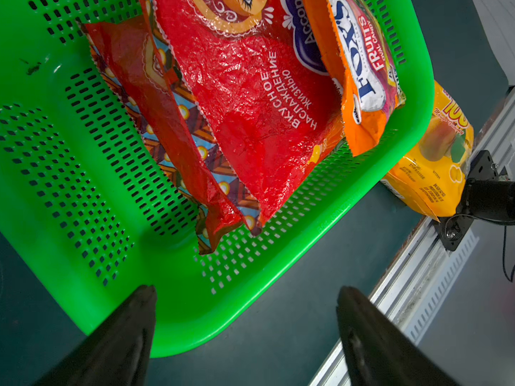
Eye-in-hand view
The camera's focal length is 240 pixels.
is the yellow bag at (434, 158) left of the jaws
No
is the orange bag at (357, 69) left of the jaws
No
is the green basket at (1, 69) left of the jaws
Yes
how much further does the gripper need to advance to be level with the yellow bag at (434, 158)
The yellow bag at (434, 158) is 8.4 in ahead.
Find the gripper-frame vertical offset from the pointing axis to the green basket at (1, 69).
Go 2.7 in up.
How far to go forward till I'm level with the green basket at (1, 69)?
Still 4.3 in.
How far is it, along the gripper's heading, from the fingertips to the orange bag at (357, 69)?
Approximately 5.6 in.
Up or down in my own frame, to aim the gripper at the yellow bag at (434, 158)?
The gripper should go down.
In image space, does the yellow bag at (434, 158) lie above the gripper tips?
Yes.
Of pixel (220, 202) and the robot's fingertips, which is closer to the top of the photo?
Pixel (220, 202) is closer to the top edge than the robot's fingertips.
